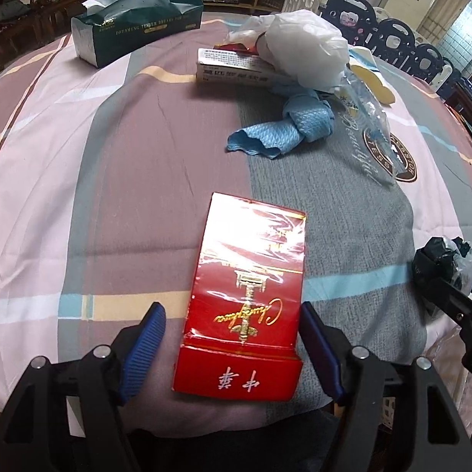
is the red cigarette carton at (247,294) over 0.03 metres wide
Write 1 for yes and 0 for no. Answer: 1
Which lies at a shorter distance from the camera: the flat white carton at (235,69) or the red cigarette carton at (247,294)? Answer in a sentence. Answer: The nearer one is the red cigarette carton.
